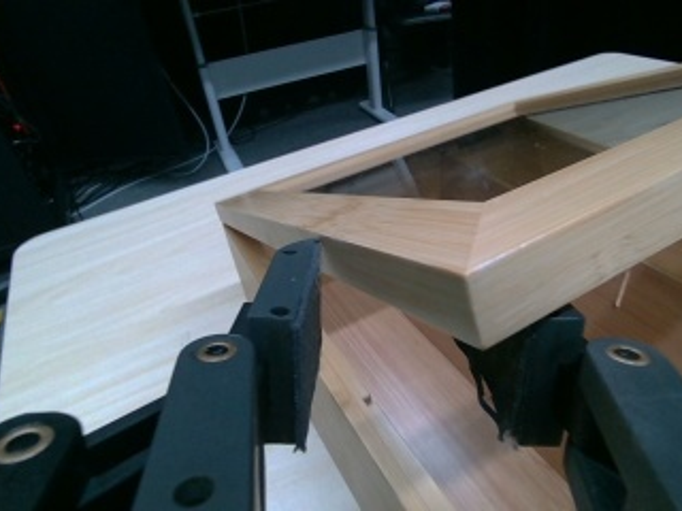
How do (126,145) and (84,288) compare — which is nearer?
(84,288)

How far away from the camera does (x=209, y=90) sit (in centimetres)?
192.7

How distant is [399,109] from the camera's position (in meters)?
2.363

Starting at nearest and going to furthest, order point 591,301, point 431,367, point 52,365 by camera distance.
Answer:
point 591,301, point 431,367, point 52,365

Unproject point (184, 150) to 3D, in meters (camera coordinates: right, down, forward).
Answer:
(-0.664, -0.448, 1.983)

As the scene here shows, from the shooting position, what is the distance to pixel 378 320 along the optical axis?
292mm

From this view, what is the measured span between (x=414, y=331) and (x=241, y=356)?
0.724 ft

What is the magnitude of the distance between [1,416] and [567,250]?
12.58 inches

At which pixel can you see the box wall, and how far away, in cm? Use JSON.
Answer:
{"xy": [371, 373], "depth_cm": 26.0}

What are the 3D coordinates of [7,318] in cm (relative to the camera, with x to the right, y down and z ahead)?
(-24.5, 4.6, 34.5)

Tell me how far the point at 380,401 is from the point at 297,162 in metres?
0.315

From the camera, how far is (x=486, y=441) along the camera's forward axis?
0.715 ft

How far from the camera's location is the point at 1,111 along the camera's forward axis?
5.493ft

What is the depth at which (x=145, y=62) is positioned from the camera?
1.747m

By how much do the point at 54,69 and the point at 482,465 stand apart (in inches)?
82.45

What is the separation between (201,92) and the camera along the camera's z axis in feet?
6.889

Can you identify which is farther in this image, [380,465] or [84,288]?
[84,288]

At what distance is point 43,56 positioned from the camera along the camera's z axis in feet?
5.701
